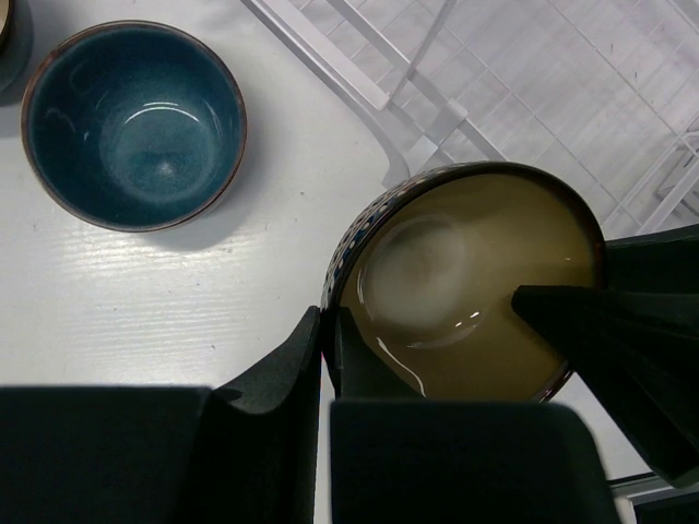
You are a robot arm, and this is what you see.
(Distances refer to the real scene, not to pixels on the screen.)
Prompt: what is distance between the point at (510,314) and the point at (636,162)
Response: 31.5 centimetres

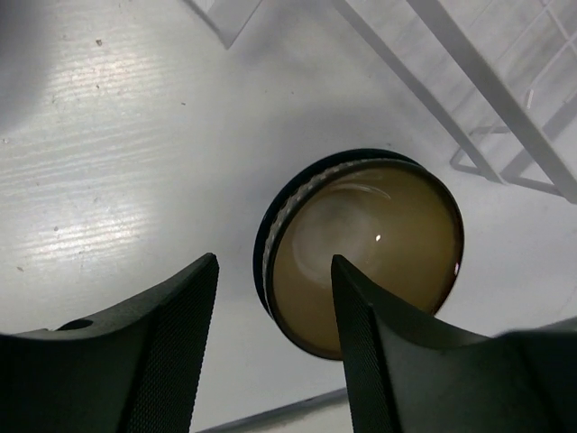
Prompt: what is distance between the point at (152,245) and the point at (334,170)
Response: 13.1 centimetres

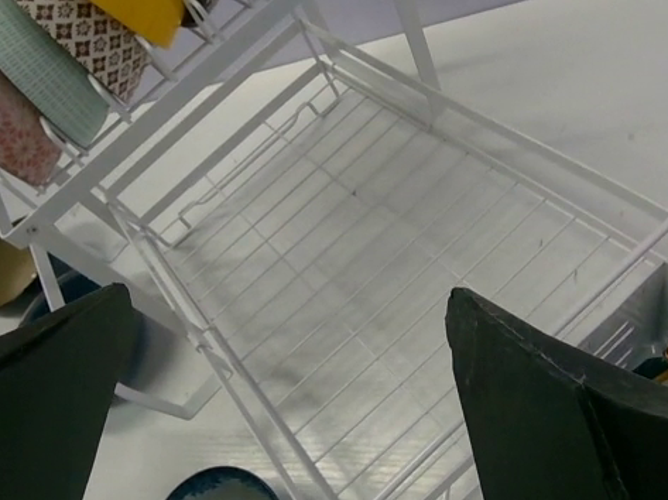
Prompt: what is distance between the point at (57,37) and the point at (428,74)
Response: 26.6 centimetres

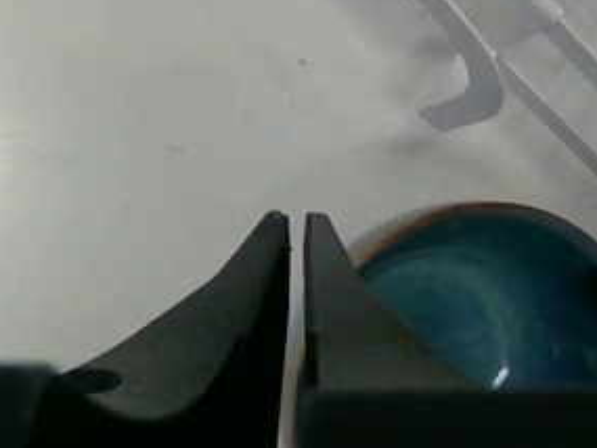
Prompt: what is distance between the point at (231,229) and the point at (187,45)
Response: 9.0 centimetres

